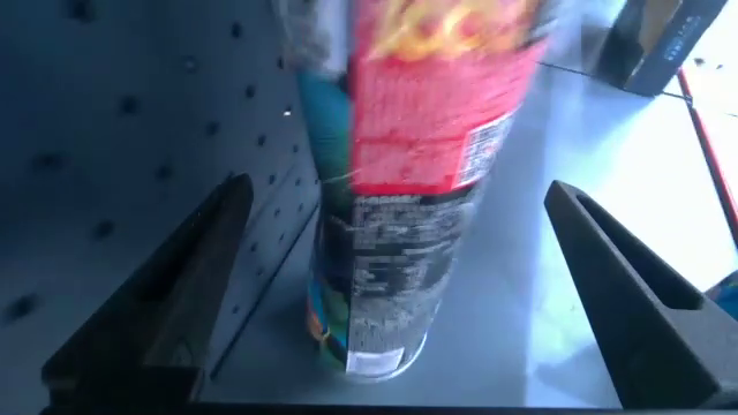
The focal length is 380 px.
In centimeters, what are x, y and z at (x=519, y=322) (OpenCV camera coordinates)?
(8.9, 6.5, 22.2)

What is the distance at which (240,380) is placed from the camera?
18.5 cm

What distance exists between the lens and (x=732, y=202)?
30.4 cm

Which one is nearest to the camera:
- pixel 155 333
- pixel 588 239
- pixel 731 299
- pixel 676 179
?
pixel 155 333

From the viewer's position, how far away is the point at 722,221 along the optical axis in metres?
0.289

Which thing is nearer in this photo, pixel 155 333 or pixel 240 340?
pixel 155 333

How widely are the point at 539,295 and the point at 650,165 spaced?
0.199 m

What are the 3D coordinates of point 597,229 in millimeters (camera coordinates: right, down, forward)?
(60, 5, 98)

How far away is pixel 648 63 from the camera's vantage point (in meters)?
0.393

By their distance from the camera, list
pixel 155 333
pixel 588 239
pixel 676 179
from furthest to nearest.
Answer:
pixel 676 179, pixel 588 239, pixel 155 333

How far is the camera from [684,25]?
1.176 ft

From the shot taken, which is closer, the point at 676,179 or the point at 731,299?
the point at 731,299

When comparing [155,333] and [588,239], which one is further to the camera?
[588,239]

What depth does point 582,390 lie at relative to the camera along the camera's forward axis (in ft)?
0.647

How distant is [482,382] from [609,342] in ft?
0.390

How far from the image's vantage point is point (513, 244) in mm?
261

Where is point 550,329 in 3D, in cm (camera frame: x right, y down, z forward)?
(10.7, 6.8, 22.0)

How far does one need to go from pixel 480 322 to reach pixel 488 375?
0.031 m

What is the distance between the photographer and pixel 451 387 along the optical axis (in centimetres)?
19.3

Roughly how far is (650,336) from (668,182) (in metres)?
0.314

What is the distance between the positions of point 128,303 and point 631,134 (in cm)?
43.1

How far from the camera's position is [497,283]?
0.786 ft

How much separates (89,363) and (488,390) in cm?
18.2
